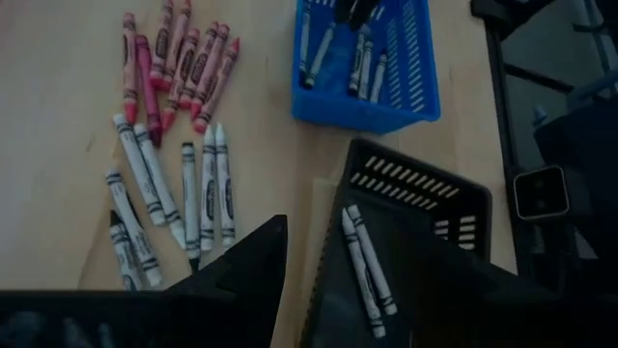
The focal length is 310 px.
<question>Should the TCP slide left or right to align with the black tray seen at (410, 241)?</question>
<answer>Right.</answer>
